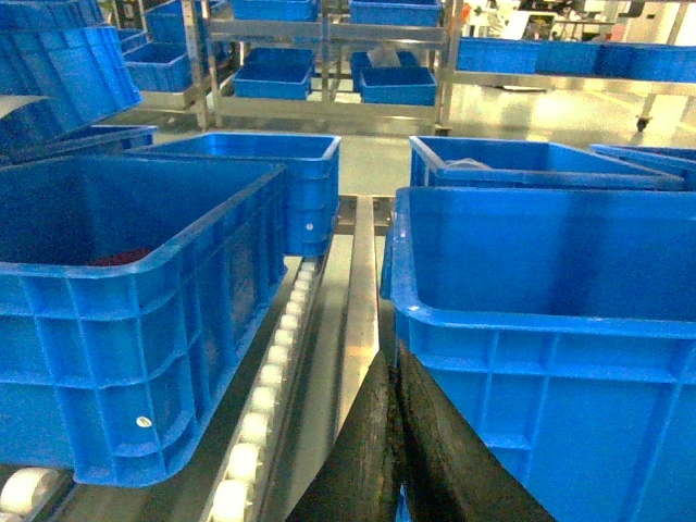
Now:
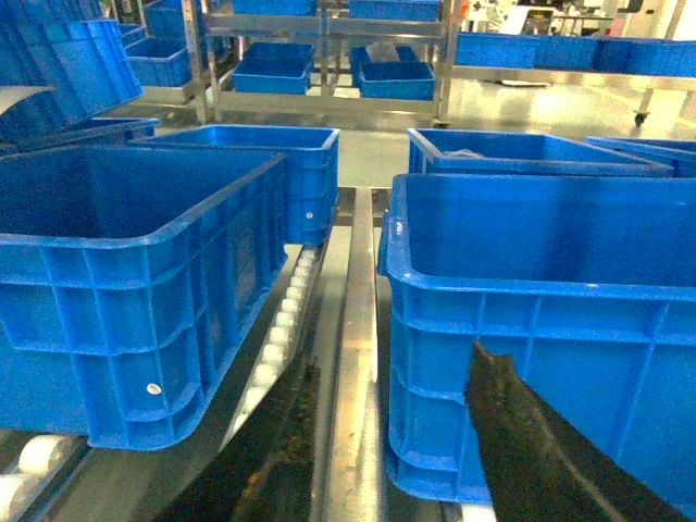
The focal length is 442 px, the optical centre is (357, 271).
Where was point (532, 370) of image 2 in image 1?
[547, 410]
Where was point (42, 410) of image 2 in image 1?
[26, 443]
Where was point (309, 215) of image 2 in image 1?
[309, 227]
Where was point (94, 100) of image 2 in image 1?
[91, 108]
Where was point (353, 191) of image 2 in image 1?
[355, 200]
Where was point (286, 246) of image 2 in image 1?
[286, 258]
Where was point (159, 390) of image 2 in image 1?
[149, 423]
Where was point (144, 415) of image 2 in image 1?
[133, 450]
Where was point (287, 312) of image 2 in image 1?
[286, 329]
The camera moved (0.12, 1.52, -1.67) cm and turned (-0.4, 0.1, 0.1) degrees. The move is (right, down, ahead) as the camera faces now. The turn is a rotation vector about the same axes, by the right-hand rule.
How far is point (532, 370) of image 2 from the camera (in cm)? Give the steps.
Match in image 1: (547, 410)
Lens distortion: small
Corrected for the turn = (547, 410) rotated by (0.4, -0.1, -0.1) degrees = (546, 406)
Shift in y = 406 - 370 = 36 px
Pixels from centre = 406 - 271 = 135 px
Depth = (focal length * move down - pixels from centre * move ahead) / shift = (442 * 1.52 - 135 * (-1.67)) / 36 = (671.84 - (-225.45)) / 36 = 897.29 / 36 = 24.9 cm
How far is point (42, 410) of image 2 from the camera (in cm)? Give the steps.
Match in image 1: (26, 443)
Lens distortion: small
Corrected for the turn = (26, 443) rotated by (0.4, -0.1, -0.1) degrees = (26, 440)
Shift in y = 440 - 410 = 30 px
Pixels from centre = 440 - 271 = 169 px
Depth = (focal length * move down - pixels from centre * move ahead) / shift = (442 * 1.52 - 169 * (-1.67)) / 30 = (671.84 - (-282.23)) / 30 = 954.07 / 30 = 31.8 cm
